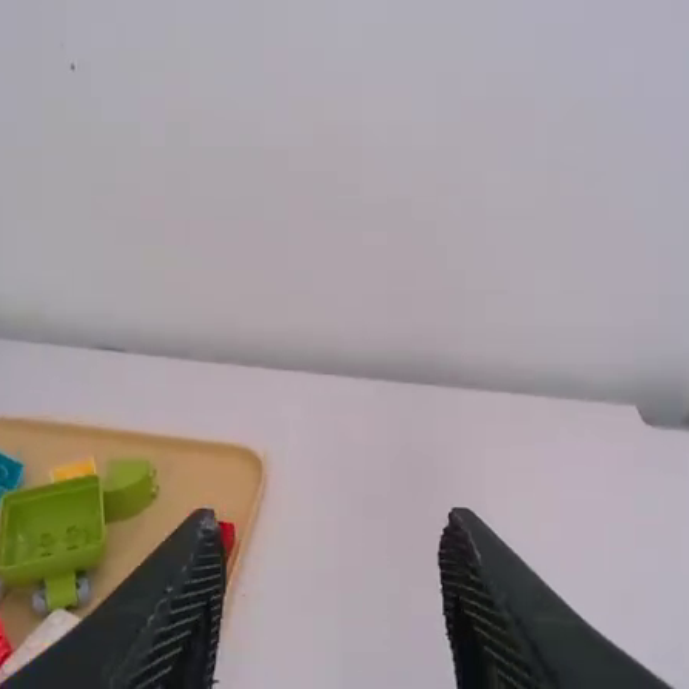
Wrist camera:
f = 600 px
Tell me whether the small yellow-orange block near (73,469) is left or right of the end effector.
Should be left.

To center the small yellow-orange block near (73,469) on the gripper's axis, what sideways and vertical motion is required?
The gripper should go 0.192 m to the left and 0.225 m down.

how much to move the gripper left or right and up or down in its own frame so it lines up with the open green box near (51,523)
To center the open green box near (51,523) on the tool axis, the gripper moves 0.187 m to the left and 0.227 m down.

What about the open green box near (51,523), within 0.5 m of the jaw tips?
yes

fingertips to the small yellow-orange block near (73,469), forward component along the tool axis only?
Close to 0.289 m.

